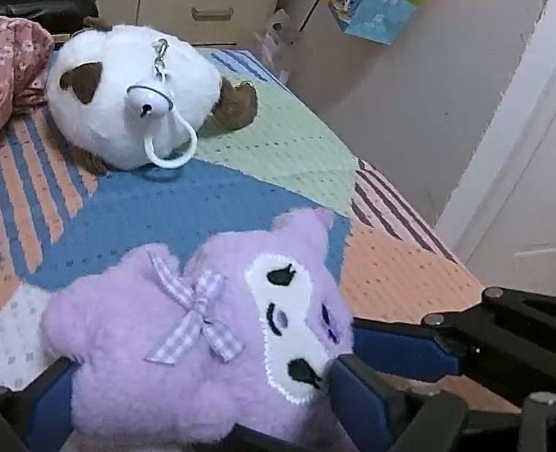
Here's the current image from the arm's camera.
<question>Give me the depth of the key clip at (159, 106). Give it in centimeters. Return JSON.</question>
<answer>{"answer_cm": 22.3}</answer>
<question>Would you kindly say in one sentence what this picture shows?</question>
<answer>The picture shows a black gripper around a purple plush toy on a patterned cloth, with a white and brown plush toy behind it.</answer>
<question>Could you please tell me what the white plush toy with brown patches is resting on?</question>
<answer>A multicoloured patterned cloth</answer>
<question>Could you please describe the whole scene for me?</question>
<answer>A purple plush toy with a white face and a checked bow lies between the black gripper fingers in the foreground. Behind it, a white plush toy with brown patches and a clip with a loop strap rests on a multicoloured, patterned cloth. A plain pale wall and some white trim can be seen to the right.</answer>
